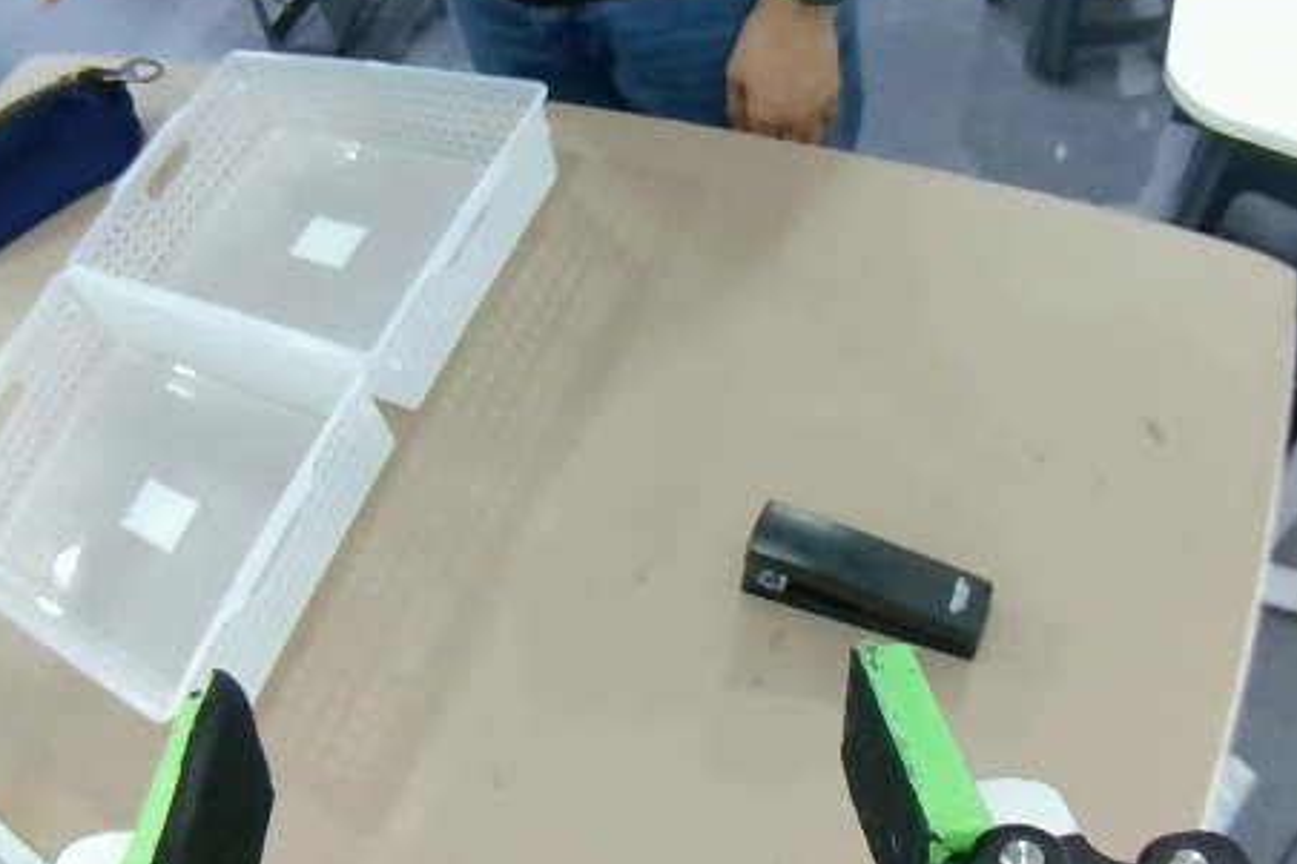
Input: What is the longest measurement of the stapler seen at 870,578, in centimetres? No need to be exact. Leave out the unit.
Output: 11
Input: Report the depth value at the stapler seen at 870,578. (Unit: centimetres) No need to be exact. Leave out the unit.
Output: 45
